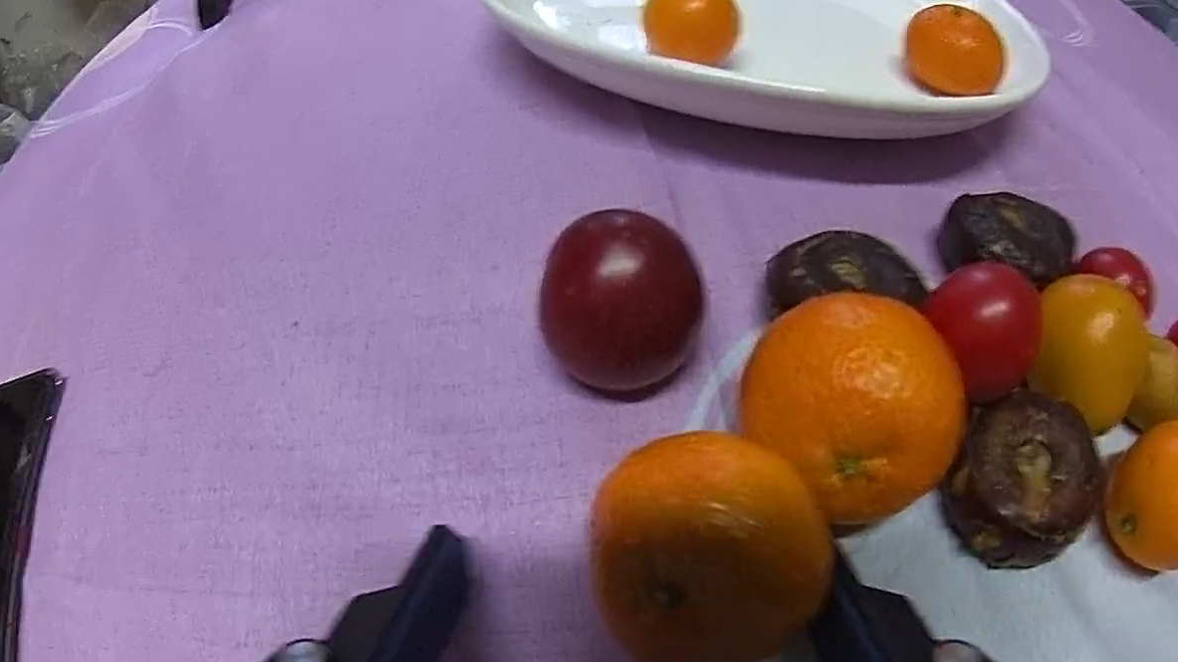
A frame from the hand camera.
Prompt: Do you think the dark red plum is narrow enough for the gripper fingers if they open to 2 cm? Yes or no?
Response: No.

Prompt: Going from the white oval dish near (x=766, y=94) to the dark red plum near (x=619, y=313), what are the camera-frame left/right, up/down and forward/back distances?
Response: 4.0 cm left, 6.6 cm down, 3.1 cm back.

